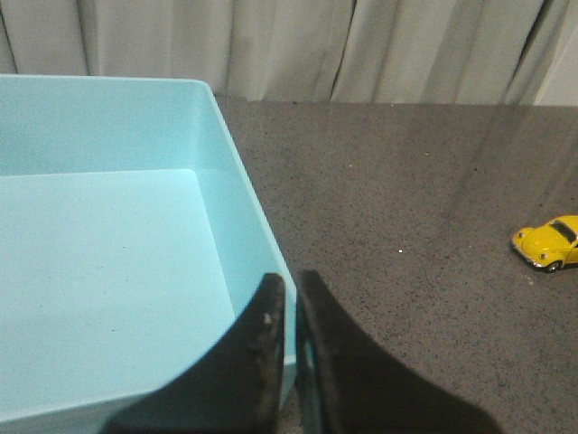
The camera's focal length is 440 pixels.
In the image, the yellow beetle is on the right.
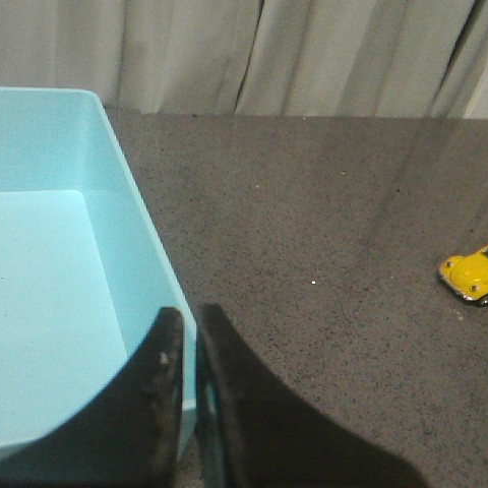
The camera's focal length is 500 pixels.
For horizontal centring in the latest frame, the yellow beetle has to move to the left.
